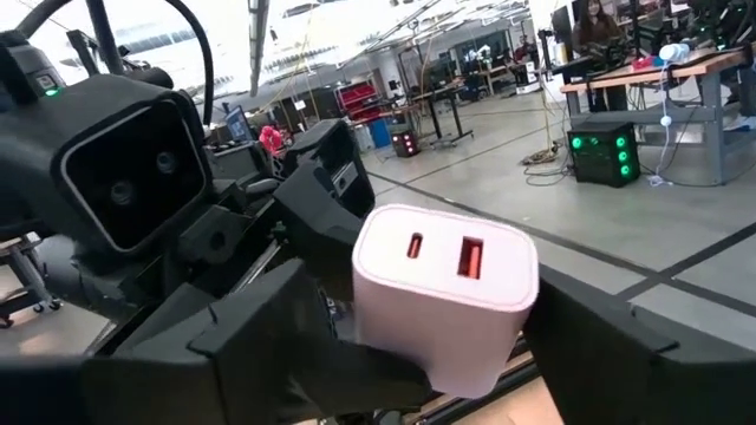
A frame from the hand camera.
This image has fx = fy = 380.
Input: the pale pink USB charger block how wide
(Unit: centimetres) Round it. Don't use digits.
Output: Four centimetres.
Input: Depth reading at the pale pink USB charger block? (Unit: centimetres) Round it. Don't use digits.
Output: Nine centimetres.
